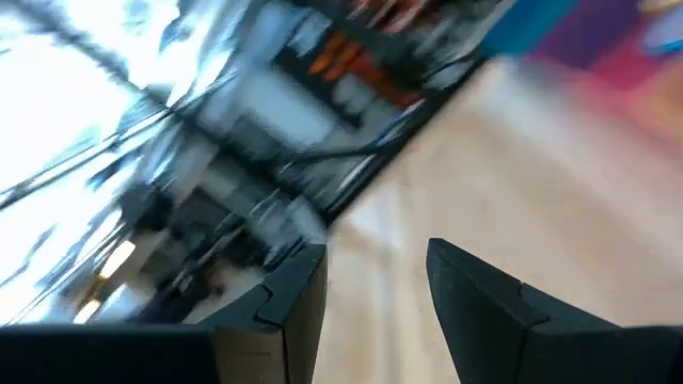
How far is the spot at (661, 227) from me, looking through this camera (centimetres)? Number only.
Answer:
21.6
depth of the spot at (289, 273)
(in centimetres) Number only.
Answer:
7.8
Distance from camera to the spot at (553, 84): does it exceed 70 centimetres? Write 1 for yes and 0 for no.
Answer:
0
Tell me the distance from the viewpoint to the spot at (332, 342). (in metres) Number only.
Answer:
0.485
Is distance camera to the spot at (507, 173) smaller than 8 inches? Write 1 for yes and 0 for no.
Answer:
0
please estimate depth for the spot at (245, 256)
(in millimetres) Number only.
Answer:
921
